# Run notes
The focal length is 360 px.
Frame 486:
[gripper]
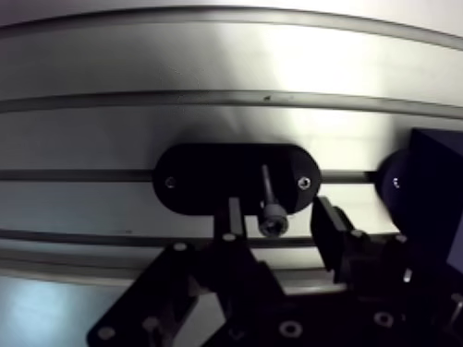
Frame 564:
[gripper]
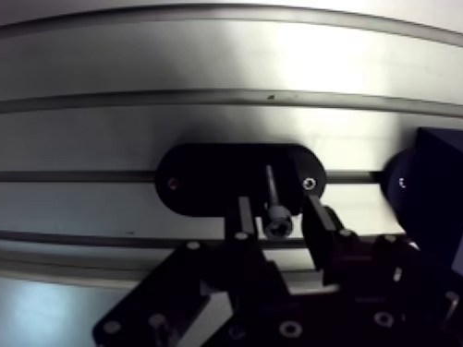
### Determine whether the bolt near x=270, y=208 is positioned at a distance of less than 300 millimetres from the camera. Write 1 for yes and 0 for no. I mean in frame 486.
1

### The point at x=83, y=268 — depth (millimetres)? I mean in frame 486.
242 millimetres

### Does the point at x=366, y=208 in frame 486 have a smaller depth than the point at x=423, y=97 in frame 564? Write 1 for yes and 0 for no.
0

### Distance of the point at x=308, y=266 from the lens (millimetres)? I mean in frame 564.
249 millimetres

